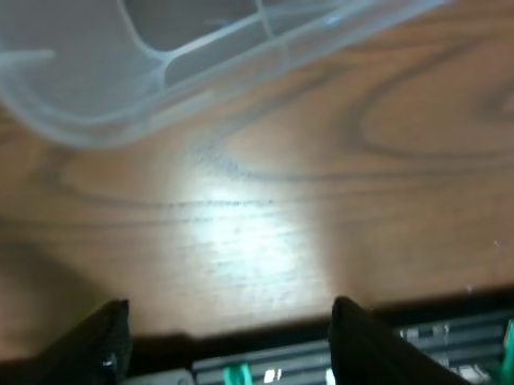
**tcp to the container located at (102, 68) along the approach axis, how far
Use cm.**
15.4 cm

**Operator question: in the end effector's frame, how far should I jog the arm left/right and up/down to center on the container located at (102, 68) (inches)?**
left 2.9 in, up 1.9 in

